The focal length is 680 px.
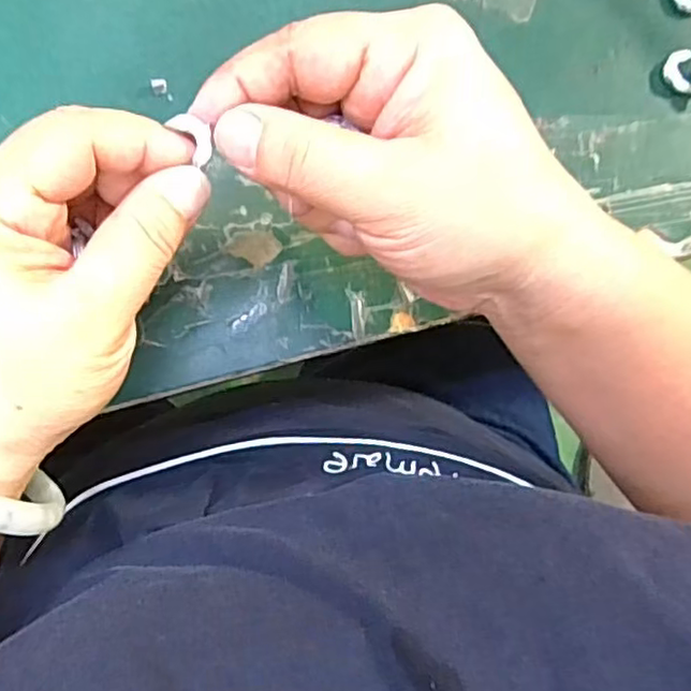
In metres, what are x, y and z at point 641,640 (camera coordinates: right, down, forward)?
(0.066, 0.067, 0.156)

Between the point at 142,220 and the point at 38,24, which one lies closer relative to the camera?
the point at 142,220

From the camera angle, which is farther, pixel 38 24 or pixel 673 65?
pixel 673 65

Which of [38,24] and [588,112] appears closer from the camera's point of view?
[38,24]

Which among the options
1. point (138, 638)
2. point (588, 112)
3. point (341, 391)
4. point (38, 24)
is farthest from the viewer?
point (341, 391)

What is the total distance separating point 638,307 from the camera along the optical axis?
22.1 centimetres

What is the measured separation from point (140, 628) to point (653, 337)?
0.176 m

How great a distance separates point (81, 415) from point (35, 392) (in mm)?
16

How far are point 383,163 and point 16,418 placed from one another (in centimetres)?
12.3

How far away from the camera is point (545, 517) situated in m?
0.197

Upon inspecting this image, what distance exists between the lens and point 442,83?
7.50 inches

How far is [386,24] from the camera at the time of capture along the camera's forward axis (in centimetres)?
19.2

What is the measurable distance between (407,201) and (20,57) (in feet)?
0.618

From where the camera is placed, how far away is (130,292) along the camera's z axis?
0.628 ft

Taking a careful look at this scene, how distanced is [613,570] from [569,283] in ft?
0.271

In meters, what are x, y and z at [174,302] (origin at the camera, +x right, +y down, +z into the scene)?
(-0.070, -0.017, 0.272)

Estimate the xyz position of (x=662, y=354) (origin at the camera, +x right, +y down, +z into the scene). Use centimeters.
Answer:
(9.9, 0.4, 22.7)

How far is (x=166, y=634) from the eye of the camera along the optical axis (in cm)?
16.3

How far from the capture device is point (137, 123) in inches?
7.62

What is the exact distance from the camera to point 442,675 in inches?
5.91

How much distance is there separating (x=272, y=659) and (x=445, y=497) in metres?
0.078

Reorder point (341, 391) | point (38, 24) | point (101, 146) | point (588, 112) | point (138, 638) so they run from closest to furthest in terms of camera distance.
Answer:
1. point (138, 638)
2. point (101, 146)
3. point (38, 24)
4. point (588, 112)
5. point (341, 391)

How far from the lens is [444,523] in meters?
0.198
